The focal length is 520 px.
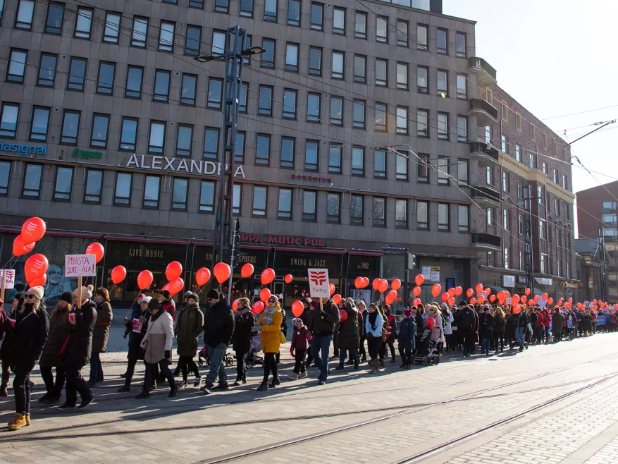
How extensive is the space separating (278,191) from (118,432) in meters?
24.3

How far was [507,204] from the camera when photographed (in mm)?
45981

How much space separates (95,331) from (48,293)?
17992 mm

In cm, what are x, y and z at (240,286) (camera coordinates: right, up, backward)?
(-385, -307, -2883)

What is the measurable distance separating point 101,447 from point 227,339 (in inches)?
137

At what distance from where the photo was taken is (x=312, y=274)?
1242 centimetres

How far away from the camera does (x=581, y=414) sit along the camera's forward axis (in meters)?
7.84

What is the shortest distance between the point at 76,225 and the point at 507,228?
3583 centimetres

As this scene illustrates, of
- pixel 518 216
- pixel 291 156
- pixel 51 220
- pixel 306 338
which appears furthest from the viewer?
pixel 518 216

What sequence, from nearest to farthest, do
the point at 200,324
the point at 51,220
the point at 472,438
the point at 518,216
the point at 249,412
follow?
1. the point at 472,438
2. the point at 249,412
3. the point at 200,324
4. the point at 51,220
5. the point at 518,216

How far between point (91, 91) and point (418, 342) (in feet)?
72.7

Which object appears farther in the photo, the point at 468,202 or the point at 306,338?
the point at 468,202

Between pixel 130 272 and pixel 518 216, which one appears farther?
pixel 518 216

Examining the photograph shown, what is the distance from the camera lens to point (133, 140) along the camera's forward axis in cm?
2756

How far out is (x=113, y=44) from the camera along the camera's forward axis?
91.7ft

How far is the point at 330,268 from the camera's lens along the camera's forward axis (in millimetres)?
30240

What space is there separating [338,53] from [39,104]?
58.3ft

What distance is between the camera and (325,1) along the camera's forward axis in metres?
32.7

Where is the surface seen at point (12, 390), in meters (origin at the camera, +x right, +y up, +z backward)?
(-4.95, -2.64, -8.33)

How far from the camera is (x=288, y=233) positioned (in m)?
29.7

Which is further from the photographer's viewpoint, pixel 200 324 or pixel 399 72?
pixel 399 72

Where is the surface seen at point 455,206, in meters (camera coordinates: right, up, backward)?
(9.39, 1.61, -33.86)

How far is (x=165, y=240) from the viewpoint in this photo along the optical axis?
27.1 metres
